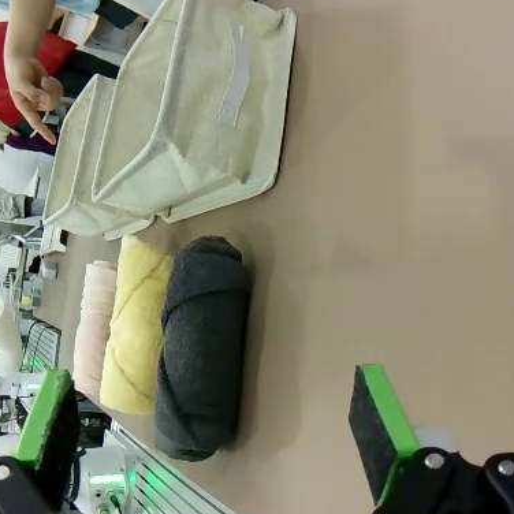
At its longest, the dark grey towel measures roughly 0.221 meters.
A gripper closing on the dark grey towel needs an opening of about 0.080 meters.
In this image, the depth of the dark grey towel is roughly 0.447 meters.
